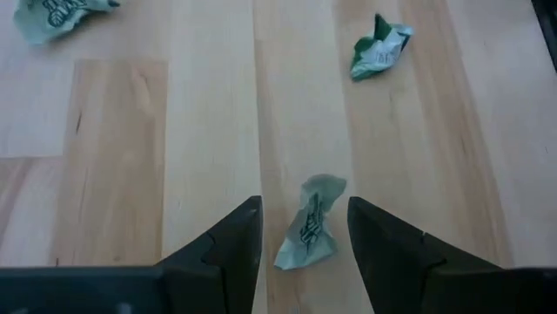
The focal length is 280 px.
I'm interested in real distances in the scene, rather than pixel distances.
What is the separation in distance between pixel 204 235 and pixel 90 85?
0.350 feet

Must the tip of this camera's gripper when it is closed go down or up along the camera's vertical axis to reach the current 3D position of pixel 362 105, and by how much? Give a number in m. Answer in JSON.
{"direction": "up", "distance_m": 0.048}

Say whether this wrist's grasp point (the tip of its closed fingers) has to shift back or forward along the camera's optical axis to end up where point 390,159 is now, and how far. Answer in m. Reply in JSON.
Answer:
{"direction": "forward", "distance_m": 0.034}

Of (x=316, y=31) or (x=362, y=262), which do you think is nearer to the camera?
(x=362, y=262)

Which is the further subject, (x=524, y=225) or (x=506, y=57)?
(x=506, y=57)

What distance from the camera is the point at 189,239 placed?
4.75 inches

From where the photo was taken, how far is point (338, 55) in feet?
0.509

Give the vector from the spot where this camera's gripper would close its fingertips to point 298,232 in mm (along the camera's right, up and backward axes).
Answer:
(-3, -11, -5)

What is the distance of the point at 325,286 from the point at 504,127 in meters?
0.135

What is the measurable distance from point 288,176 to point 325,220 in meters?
0.026

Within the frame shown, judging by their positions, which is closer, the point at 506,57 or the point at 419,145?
the point at 419,145

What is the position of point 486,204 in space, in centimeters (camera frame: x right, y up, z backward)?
(10.7, -2.3, -14.4)

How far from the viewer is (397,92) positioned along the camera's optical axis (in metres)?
0.154

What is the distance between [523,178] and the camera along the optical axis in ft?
0.497

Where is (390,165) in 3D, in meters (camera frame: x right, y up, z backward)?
(0.055, -0.003, -0.142)

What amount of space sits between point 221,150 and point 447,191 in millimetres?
116

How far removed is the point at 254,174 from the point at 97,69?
91mm

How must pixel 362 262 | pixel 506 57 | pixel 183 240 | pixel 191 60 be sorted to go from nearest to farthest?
1. pixel 362 262
2. pixel 183 240
3. pixel 191 60
4. pixel 506 57

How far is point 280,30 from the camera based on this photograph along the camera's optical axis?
0.505ft

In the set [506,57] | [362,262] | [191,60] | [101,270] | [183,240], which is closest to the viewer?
[101,270]

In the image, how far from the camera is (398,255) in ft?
0.231

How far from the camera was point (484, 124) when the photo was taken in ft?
0.515

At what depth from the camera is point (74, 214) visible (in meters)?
0.117

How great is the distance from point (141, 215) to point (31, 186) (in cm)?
4.7

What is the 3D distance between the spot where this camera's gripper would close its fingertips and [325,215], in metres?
0.025

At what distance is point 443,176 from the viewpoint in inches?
5.71

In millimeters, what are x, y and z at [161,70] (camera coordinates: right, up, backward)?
(-59, 44, -139)
